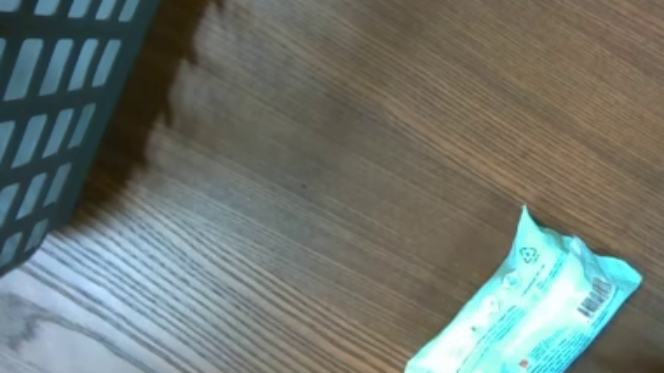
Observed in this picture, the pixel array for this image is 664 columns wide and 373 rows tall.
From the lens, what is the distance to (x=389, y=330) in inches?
14.14

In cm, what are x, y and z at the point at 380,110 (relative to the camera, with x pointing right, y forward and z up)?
(3.0, 33.6, 4.4)

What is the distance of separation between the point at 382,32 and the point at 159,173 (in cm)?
16.3

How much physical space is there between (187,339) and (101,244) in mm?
82

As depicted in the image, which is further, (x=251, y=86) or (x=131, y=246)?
(x=131, y=246)

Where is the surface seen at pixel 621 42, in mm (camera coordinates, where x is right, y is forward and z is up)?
(162, 300, 81)

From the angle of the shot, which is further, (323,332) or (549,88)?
(323,332)

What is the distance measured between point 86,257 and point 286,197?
142 millimetres

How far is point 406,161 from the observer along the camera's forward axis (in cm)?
33.8

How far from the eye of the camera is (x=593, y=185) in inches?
12.47

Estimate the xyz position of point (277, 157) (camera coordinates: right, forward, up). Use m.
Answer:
(-0.031, 0.354, 0.017)

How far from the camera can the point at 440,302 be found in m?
0.35

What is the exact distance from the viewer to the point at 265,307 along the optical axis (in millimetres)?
374

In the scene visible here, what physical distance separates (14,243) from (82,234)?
2.85 inches

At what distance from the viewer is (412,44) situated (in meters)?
0.33

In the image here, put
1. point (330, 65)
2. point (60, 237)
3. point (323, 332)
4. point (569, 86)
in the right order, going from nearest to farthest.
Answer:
point (569, 86) < point (330, 65) < point (323, 332) < point (60, 237)

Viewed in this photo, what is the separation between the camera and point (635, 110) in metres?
0.30

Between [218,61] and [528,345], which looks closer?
[528,345]

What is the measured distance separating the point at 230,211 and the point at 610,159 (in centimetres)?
23.3

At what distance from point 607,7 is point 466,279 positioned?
17.7 centimetres

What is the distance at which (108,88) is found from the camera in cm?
33.0

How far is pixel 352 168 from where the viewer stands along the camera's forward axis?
0.34 m

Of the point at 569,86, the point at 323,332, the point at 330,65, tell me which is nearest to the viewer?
the point at 569,86
